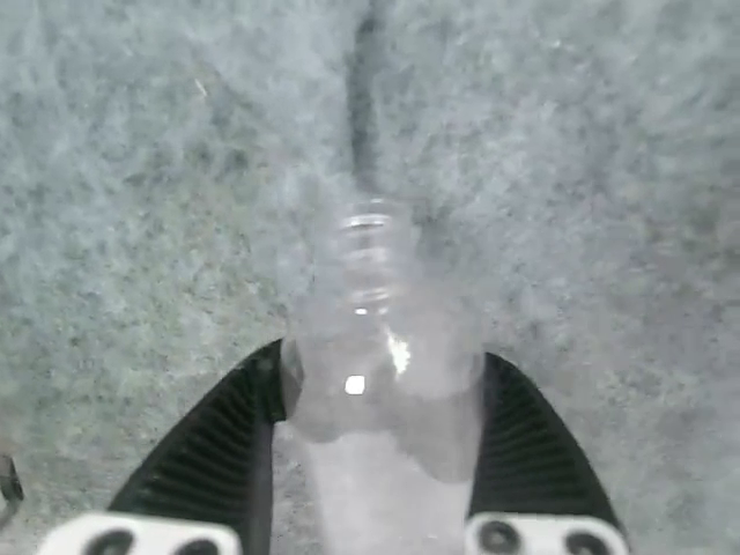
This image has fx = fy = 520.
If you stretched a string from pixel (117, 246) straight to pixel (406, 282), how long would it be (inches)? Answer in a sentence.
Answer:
In the real scene, pixel (117, 246) and pixel (406, 282) are separated by 2.8 inches, point to point.
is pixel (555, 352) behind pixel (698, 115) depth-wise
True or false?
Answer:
true
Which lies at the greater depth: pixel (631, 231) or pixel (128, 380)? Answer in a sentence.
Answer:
Ranking pixel (631, 231) and pixel (128, 380) by depth, the farther comes out as pixel (128, 380).
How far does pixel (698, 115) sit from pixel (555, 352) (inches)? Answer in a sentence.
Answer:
The vector from pixel (555, 352) to pixel (698, 115) has a length of 2.4 inches.
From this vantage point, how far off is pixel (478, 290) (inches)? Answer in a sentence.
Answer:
Relative to the camera, pixel (478, 290) sits at a depth of 5.0 inches.
